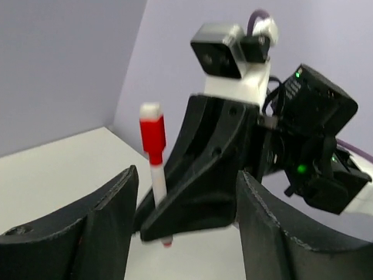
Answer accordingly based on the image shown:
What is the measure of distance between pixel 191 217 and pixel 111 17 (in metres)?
0.728

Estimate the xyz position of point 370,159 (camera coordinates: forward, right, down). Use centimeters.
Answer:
(36.4, 23.1, 2.4)

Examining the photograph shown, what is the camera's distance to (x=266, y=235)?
0.284ft

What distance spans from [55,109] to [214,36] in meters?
0.705

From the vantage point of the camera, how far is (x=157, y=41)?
89.6cm

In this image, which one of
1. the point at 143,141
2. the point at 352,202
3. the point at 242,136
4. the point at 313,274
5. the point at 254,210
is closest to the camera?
the point at 313,274

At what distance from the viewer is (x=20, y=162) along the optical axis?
77.6cm

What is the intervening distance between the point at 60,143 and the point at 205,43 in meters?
0.760

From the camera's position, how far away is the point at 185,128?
25.0 cm

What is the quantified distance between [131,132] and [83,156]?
213 mm

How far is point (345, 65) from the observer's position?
0.654 m

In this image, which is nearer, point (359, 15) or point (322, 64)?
point (359, 15)

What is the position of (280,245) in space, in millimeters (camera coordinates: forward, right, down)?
(73, 23, 26)

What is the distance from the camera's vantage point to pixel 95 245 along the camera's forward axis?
0.090 meters

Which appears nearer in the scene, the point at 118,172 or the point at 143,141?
the point at 143,141

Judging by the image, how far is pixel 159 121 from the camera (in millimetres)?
184

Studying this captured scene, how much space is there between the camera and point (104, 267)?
0.325 ft

